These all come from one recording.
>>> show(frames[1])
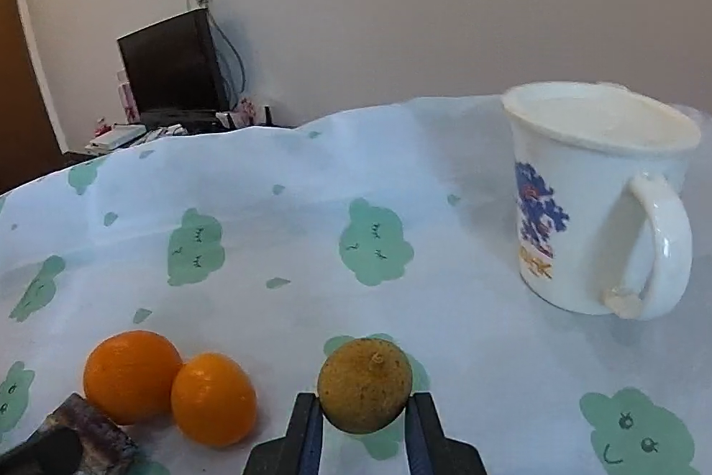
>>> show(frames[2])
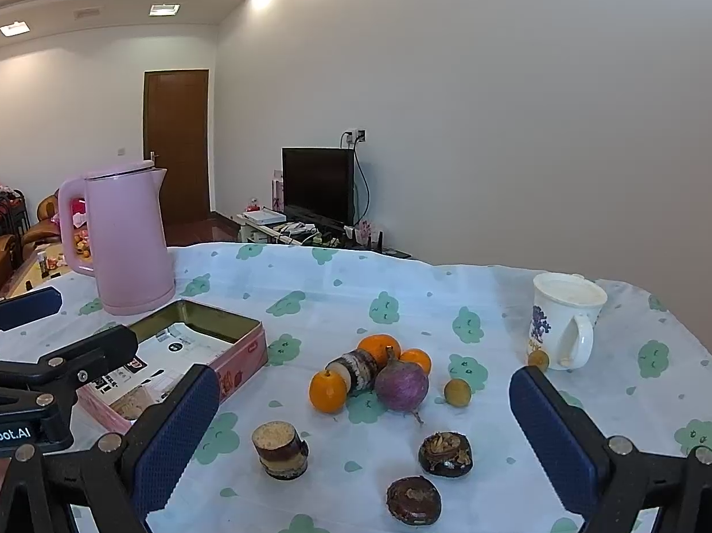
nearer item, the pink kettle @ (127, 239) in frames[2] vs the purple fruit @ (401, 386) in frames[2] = the purple fruit
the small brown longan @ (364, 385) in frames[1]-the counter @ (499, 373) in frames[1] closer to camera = the small brown longan
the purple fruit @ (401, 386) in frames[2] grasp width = 5.0 cm
